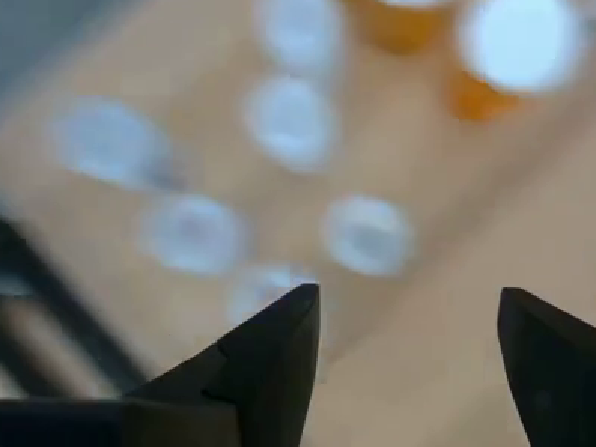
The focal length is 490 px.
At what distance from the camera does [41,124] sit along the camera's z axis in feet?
0.900

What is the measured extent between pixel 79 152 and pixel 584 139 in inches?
14.60

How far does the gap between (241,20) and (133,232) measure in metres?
0.126

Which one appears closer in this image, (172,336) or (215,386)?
(215,386)

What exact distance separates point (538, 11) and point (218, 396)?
7.78 inches

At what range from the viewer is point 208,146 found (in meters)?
0.265

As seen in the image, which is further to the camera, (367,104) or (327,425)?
(327,425)

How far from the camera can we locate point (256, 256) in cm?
26.0

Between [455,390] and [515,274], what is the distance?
10.7 centimetres

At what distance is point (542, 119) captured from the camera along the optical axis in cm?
38.4

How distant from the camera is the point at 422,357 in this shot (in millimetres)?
386

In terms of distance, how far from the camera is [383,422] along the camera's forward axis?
15.24 inches

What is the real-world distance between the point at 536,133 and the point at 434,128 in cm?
18.6

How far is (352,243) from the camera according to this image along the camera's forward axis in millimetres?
197

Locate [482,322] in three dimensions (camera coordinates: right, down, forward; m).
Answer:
(0.151, 0.081, 0.382)

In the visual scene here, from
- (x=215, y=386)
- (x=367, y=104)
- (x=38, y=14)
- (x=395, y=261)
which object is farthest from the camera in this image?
(x=38, y=14)

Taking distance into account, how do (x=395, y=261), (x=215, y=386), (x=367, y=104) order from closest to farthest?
1. (x=215, y=386)
2. (x=395, y=261)
3. (x=367, y=104)

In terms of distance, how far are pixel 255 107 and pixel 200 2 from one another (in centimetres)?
6.3

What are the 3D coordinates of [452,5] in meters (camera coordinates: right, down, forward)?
(0.083, -0.117, 0.253)

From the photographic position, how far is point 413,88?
0.832ft

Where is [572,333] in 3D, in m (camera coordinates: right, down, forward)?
(0.045, 0.018, 0.074)

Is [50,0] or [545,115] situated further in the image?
[50,0]

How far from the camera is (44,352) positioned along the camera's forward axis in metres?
0.409
